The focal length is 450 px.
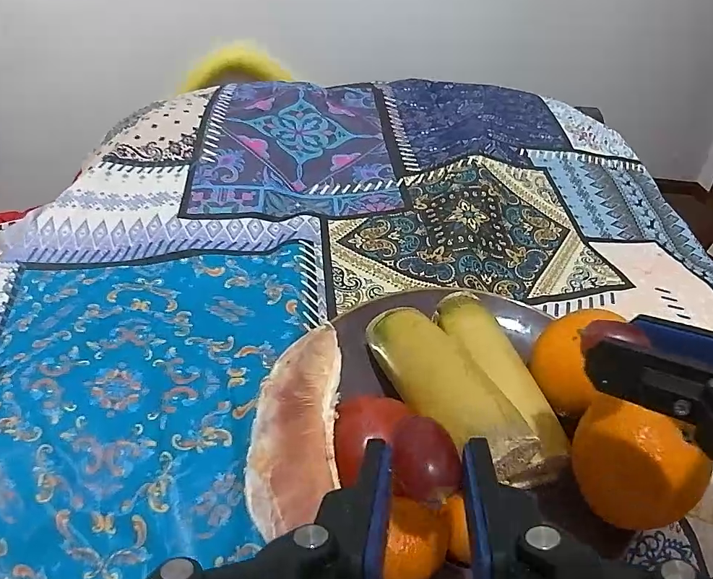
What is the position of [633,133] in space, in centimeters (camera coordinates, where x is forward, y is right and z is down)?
(146.6, 107.6, -67.0)

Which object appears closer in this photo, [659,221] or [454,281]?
[454,281]

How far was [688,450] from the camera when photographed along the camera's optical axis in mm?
127

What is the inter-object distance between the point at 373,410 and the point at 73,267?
0.278 meters

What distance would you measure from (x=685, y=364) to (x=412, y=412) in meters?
0.114

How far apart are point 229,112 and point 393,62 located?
35.11 inches

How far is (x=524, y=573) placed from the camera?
64 millimetres

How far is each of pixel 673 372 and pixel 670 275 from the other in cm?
28.9

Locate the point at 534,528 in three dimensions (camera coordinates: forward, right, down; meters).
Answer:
(0.072, 0.034, 0.046)

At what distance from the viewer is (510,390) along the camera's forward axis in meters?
0.196

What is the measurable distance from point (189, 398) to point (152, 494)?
0.056 meters

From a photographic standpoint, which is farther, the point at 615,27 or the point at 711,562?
the point at 615,27

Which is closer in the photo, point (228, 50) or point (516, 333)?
point (516, 333)

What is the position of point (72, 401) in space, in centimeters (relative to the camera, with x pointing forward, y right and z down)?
(20.4, -16.0, 5.4)

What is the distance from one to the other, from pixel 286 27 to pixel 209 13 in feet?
0.700

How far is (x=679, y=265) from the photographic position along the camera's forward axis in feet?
1.105

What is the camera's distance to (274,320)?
264 millimetres

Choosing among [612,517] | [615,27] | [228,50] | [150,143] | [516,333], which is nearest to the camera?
[612,517]

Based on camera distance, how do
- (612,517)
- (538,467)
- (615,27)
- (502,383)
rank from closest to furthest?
(612,517)
(538,467)
(502,383)
(615,27)

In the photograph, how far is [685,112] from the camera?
4.615ft

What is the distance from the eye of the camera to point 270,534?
13.8cm

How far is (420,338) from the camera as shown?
211 millimetres

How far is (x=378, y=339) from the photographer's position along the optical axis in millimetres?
226
